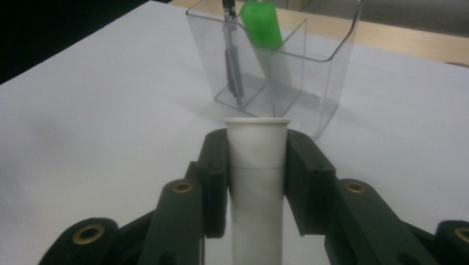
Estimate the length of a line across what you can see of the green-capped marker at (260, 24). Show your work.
Actual size ≈ 2.3 cm
Opposite edges: (246, 28), (278, 21)
Size in the image = √((278 − 246)² + (28 − 21)²) = 33 px
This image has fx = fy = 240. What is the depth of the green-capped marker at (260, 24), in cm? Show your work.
Depth = focal length × actual size ÷ size in the image = 240 × 2.3 ÷ 33 = 16.7 cm
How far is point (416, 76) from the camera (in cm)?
25.7
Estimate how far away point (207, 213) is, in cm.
7.1
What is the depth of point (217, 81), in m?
0.25
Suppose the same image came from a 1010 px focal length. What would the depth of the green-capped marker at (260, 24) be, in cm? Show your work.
Depth = focal length × actual size ÷ size in the image = 1010 × 2.3 ÷ 33 = 70.4 cm
